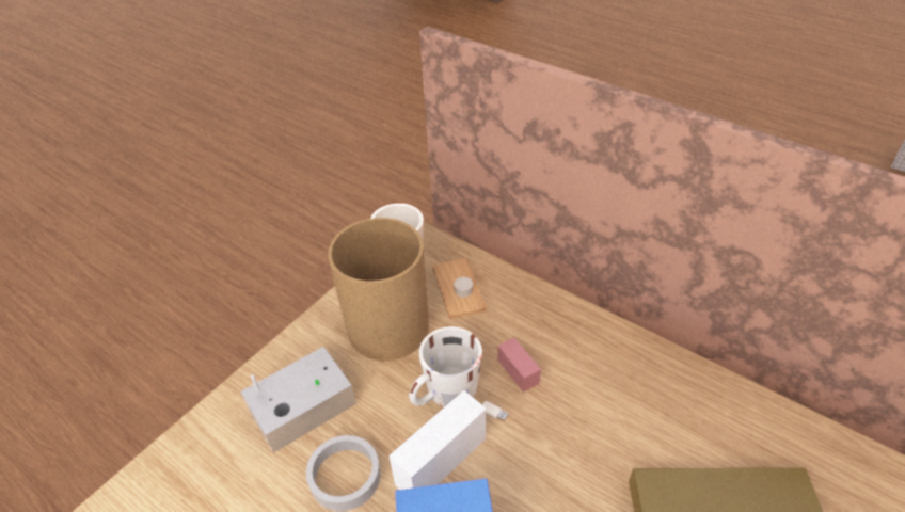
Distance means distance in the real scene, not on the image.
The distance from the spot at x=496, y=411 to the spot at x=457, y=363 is 9.4 cm.
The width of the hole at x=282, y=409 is 2.2 cm.
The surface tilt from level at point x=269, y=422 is 0 degrees.
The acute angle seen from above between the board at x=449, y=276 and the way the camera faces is 13 degrees.
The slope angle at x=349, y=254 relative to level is 90 degrees.
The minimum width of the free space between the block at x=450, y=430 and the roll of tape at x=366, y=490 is 2.1 cm.
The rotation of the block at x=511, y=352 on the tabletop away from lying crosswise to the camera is 60 degrees.
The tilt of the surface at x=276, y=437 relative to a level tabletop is 90 degrees.
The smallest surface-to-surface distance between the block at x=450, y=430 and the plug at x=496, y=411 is 2.6 cm.
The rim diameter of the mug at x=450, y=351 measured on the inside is 7.6 cm.
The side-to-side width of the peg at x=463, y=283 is 3.0 cm.
